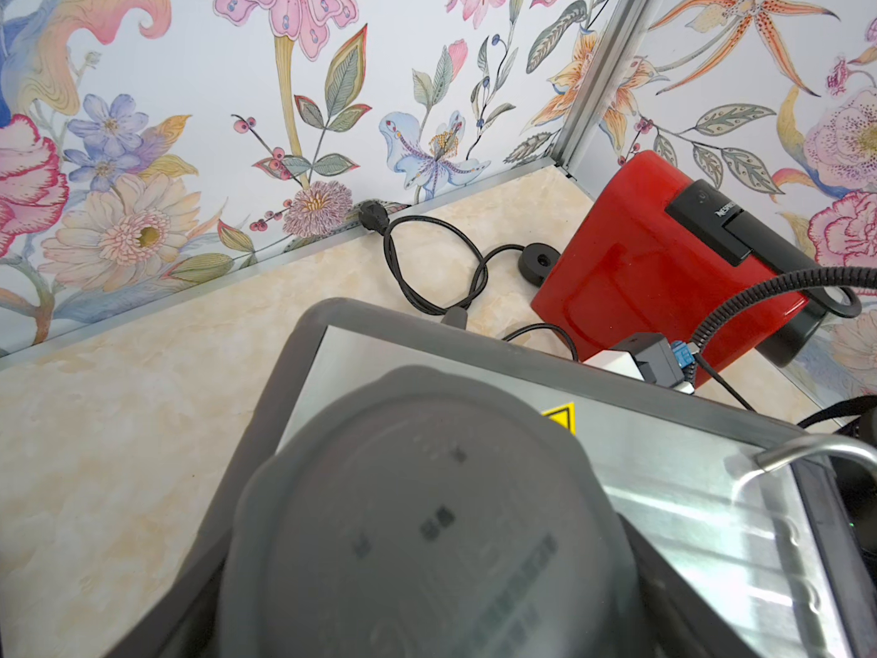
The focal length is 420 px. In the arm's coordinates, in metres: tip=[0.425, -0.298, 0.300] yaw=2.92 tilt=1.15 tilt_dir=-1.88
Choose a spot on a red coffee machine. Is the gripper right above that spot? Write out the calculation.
Red coffee machine: pixel (666, 250)
Going straight down, the gripper lands at: (433, 540)
Offset right in the picture ~ 0.233 m
Offset up in the picture ~ 0.248 m
Picture right, in the arm's axes = (cos(yaw), sin(yaw)) = (cos(2.92), sin(2.92)) = (-0.976, 0.220)
Picture up, in the arm's axes = (-sin(yaw), cos(yaw)) = (-0.220, -0.976)
Move = offset right * picture right + offset up * picture up = 0.233 * (-0.976, 0.220) + 0.248 * (-0.220, -0.976) = (-0.282, -0.191) m
New position = tip + move = (0.425, -0.298) + (-0.282, -0.191) = (0.143, -0.489) m
Distance to move = sqrt((-0.282)**2 + (-0.191)**2) = 0.341 m
Lined up (within 0.02 m)? 0.341 >= 0.02, so no
